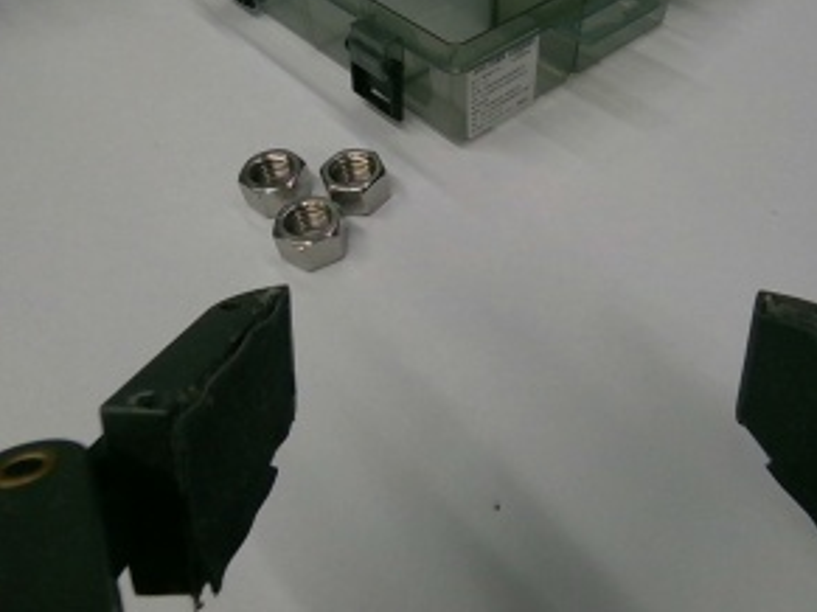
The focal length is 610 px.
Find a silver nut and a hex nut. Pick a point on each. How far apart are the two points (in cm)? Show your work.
Silver nut: pixel (310, 225), depth ≈ 20.2 cm
Hex nut: pixel (273, 181), depth ≈ 21.5 cm
Difference across the image ≈ 2.3 cm
Depth difference = 21.5 − 20.2 = 1.3 cm
Total distance = √(difference across the image² + depth difference²) = √(2.3² + 1.3²) = 2.6 cm
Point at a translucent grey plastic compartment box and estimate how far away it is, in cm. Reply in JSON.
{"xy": [459, 21], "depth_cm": 25.4}
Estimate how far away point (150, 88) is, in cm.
26.2
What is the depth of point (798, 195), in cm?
20.5
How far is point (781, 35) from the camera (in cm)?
26.7
